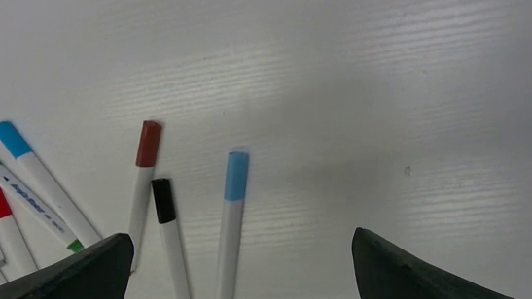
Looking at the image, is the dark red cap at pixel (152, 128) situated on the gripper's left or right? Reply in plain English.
To bring the tool in line with the dark red cap at pixel (152, 128), nudge it left.
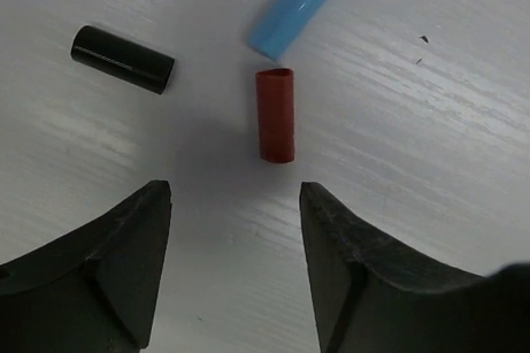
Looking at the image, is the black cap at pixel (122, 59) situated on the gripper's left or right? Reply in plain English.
To bring the tool in line with the black cap at pixel (122, 59), nudge it left.
